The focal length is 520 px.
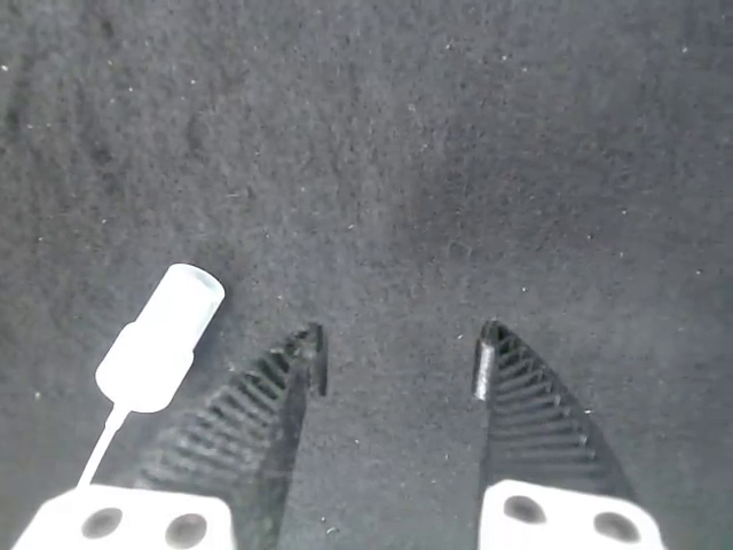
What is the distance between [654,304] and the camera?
145 millimetres

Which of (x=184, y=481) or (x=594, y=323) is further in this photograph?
(x=594, y=323)

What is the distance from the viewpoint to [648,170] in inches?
5.22

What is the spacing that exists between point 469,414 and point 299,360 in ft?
0.24

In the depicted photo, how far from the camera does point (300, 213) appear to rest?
14.6cm

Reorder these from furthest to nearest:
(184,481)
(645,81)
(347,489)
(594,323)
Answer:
(347,489), (594,323), (645,81), (184,481)

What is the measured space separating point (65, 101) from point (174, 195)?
37 mm

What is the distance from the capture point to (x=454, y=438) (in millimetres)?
164

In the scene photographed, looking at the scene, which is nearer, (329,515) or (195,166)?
(195,166)

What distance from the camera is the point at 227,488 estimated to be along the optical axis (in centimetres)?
8.5

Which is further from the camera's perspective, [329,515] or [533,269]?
[329,515]

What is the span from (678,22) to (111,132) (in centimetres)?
14.6

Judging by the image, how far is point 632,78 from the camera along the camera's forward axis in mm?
126

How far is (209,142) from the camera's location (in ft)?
0.47

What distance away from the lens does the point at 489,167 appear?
0.14 m

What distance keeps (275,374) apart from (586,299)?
91mm

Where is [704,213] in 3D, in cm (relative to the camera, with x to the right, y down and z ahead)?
(9.0, -1.5, 13.5)

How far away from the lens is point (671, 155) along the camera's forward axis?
0.429ft

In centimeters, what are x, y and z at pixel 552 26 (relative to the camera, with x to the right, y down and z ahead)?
(4.6, -5.8, 12.4)

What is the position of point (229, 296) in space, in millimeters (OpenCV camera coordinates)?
(-39, 8, 156)

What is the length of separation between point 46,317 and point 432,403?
0.12 meters

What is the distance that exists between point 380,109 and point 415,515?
0.13 m

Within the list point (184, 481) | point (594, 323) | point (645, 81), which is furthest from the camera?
point (594, 323)
